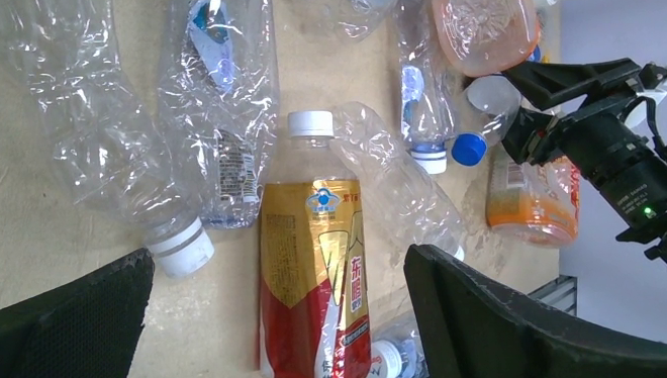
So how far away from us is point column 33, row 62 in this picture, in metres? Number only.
0.176
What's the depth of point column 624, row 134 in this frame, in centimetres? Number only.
40.5
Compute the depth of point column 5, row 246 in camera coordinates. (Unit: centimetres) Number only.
19.7
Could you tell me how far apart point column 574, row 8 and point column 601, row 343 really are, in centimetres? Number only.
84.8
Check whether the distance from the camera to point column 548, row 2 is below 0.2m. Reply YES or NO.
NO
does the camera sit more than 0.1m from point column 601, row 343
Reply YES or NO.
NO
